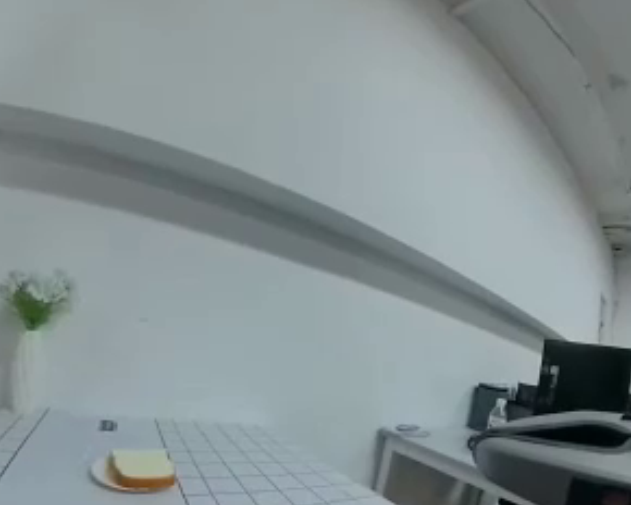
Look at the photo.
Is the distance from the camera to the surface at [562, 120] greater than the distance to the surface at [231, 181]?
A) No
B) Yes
B) Yes
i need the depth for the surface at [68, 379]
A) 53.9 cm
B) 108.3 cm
A) 53.9 cm
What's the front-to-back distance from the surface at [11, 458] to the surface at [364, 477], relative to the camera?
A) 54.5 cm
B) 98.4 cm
A) 54.5 cm
